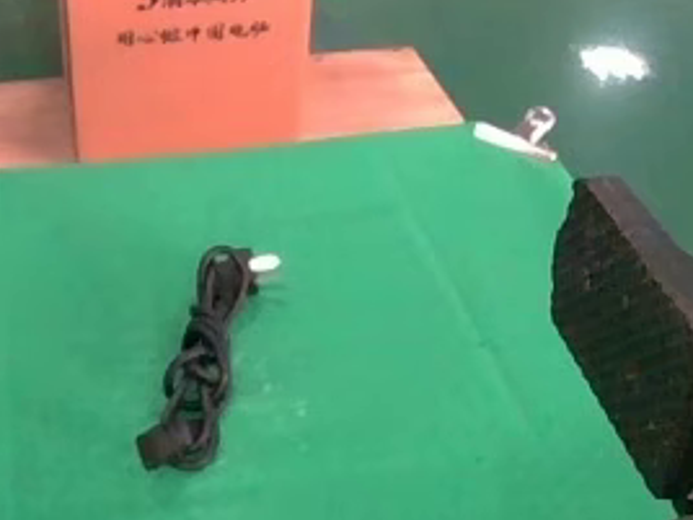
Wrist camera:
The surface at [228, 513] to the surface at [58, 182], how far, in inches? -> 14.4 inches
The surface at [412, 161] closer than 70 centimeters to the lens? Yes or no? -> no
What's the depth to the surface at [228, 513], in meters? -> 0.684 meters
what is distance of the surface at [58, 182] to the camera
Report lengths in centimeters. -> 92.6 centimeters
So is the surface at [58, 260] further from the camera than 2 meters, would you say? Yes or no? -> no
